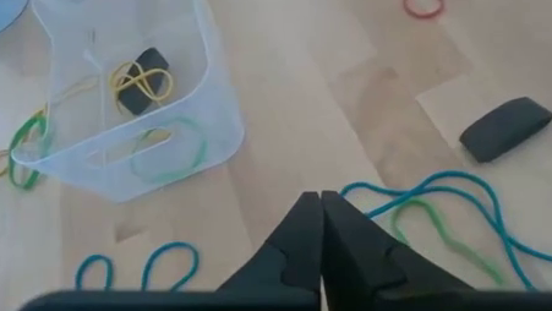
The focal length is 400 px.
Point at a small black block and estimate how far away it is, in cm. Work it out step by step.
Position in the image: (513, 123)
Edges: (469, 151), (539, 105)
Span in pixels = sqrt((539 - 469)**2 + (151 - 105)**2) = 84 px
Actual span ~ 4.9 cm
Depth = focal length * actual span / span in pixels = 400 * 4.9 / 84 = 23.3 cm
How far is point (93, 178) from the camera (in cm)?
26.8
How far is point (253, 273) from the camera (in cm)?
6.4
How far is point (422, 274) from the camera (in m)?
0.064
